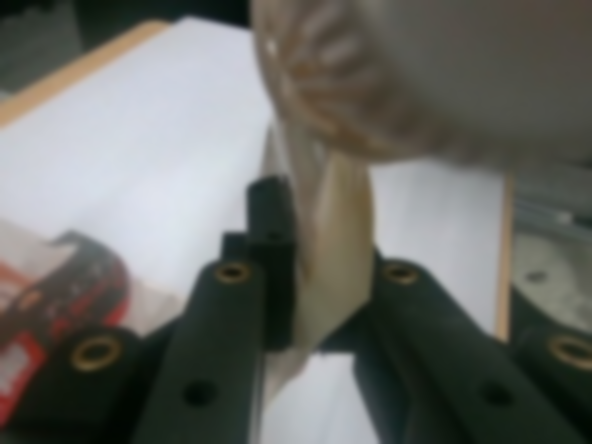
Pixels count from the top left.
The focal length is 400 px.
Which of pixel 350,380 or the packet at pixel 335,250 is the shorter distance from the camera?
The packet at pixel 335,250.
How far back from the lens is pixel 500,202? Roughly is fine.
Around 40 centimetres.
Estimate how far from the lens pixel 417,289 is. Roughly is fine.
Around 7 centimetres.
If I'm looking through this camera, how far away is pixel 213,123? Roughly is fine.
Around 45 centimetres.
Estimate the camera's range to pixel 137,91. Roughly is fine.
Around 48 centimetres.
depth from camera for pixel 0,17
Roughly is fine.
Around 192 centimetres.
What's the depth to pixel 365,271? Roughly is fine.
Around 7 centimetres.
